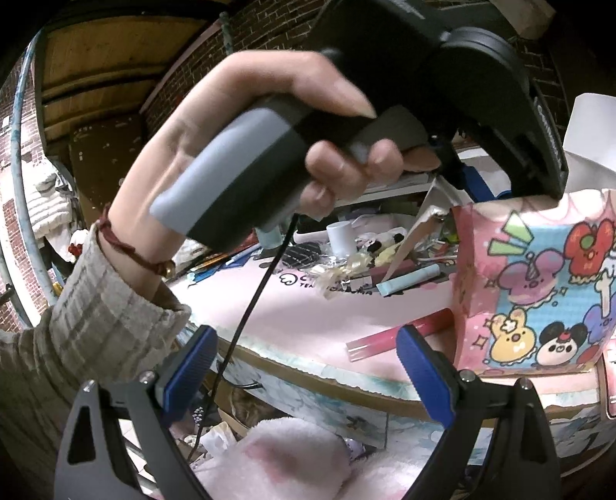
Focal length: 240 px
depth from camera for point (468, 282) 115 mm
How far does the camera sit from point (182, 98)? 1015 mm
Which lies at the greater depth: point (302, 294) or point (412, 122)? point (302, 294)
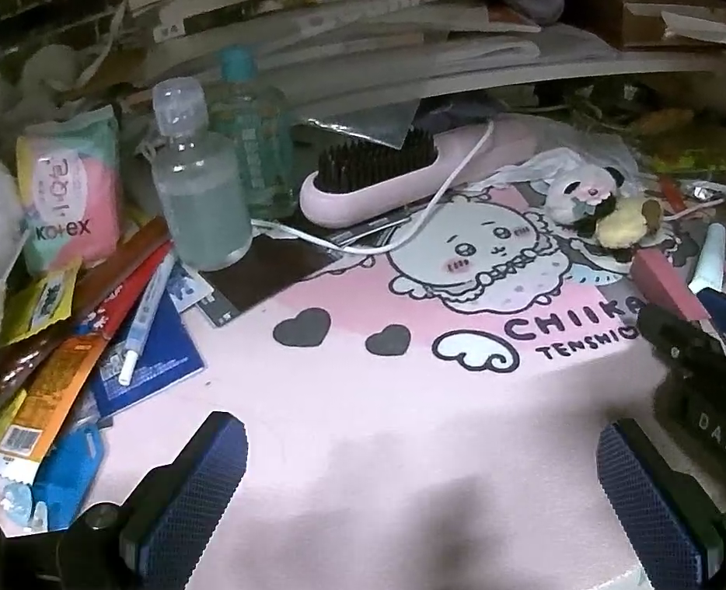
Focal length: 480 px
depth from camera for point (456, 193) 324 mm
How far does the camera sit from point (201, 534)? 90 mm
Which lies at the greater depth: point (527, 379) or point (333, 560)? point (527, 379)
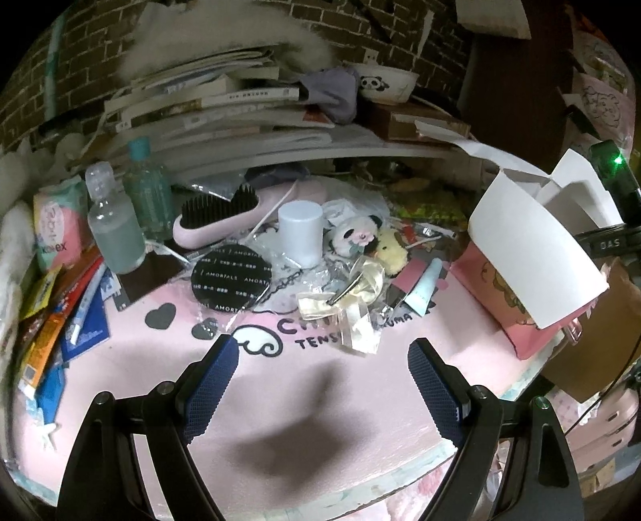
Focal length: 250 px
depth from camera for point (190, 180) 222 mm
How far does the camera sit from point (298, 211)? 207 mm
Which lies at the greater depth: point (148, 110) or point (303, 72)? point (303, 72)
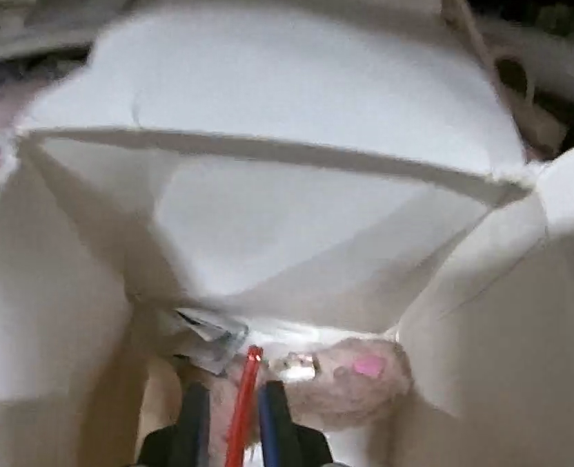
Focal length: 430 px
depth from camera for point (96, 266) 157 mm
How far does the camera sit from point (261, 119)? 103 mm
Which lies at the greater depth: point (497, 382) or point (568, 110)? point (568, 110)
